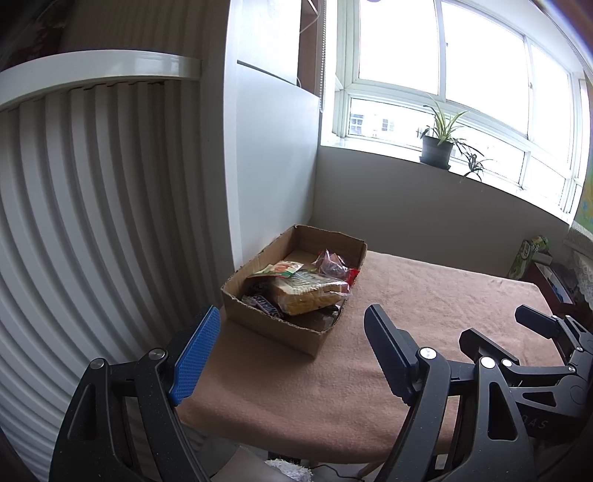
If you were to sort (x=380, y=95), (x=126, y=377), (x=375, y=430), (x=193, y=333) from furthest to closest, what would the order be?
(x=380, y=95) → (x=375, y=430) → (x=193, y=333) → (x=126, y=377)

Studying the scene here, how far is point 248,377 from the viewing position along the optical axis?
0.836ft

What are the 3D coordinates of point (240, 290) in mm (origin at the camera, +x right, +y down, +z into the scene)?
(-84, 73, 362)

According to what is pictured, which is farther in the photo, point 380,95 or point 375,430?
point 380,95

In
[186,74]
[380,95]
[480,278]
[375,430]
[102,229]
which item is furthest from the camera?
[380,95]

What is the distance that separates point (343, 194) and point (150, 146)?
77.2 centimetres

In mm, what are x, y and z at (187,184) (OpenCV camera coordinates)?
(-169, -99, 332)

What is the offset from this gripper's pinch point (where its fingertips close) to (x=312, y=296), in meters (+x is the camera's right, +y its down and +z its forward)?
(0.026, 0.031, 0.162)

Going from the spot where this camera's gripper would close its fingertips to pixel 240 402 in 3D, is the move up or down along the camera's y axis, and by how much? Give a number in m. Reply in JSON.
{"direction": "down", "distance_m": 0.153}

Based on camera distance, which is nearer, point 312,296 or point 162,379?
point 162,379

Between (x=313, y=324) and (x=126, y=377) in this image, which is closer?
(x=126, y=377)

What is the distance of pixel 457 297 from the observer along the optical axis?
38.9 centimetres

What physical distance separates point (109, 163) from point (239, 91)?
22.0 centimetres

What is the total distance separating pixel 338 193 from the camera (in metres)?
0.925

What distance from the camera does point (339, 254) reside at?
48.2 centimetres

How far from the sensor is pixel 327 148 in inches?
33.53

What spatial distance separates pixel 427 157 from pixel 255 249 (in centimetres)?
77.9

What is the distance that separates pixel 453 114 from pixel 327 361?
173.1 cm

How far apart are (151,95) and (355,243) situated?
47.0 centimetres

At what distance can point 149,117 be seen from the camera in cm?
26.4

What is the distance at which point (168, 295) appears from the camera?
40.7 centimetres

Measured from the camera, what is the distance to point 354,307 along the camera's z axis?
0.376 metres

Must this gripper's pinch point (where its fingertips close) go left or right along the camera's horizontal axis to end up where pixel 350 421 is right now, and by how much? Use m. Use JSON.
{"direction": "right", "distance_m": 0.068}

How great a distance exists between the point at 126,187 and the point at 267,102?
29.7cm

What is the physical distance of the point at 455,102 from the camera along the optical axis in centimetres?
105.2

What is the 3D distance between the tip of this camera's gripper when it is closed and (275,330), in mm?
174

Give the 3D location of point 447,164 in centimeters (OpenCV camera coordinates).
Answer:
(64.2, -33.5, 73.9)
